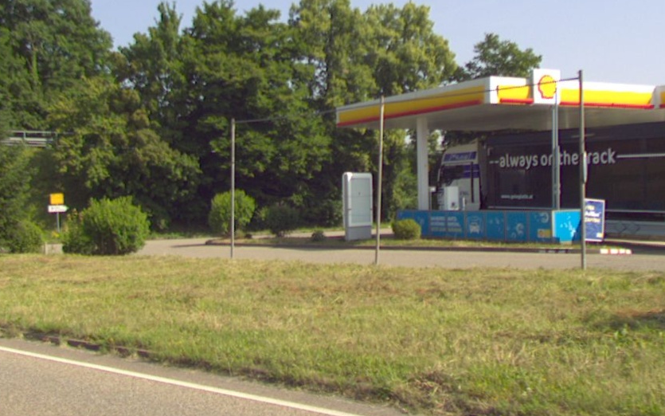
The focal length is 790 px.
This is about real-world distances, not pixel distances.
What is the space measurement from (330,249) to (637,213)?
414 inches

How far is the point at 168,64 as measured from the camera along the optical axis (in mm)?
47050

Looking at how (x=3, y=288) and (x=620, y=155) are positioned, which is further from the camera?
(x=620, y=155)

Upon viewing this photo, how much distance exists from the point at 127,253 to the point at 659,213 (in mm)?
17427

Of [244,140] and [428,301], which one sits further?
[244,140]

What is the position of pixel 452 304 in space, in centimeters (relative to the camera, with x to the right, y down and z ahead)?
(161, 127, 1090)

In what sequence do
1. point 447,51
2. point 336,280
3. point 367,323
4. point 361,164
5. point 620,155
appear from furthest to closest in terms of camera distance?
point 447,51, point 361,164, point 620,155, point 336,280, point 367,323

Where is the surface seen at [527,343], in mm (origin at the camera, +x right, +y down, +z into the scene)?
(1887, 1278, 7868)

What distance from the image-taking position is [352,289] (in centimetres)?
1275

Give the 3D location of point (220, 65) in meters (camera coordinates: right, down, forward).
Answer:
(-6.57, -8.05, 45.86)

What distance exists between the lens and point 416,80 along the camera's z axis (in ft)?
174

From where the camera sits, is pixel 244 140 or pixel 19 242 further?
pixel 244 140

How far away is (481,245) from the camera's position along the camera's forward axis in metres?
26.7

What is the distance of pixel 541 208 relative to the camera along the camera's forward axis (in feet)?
97.1

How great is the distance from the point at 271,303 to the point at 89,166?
35.8 meters

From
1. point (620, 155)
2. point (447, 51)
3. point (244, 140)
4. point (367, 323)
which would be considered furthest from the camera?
point (447, 51)

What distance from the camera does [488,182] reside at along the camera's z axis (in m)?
32.7

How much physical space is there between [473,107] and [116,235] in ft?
42.2

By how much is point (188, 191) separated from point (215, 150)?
354 centimetres

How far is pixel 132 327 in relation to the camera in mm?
9635

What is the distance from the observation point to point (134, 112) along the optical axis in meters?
47.7

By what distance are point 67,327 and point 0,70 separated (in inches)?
2324

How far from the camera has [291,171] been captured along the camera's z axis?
46.2 m
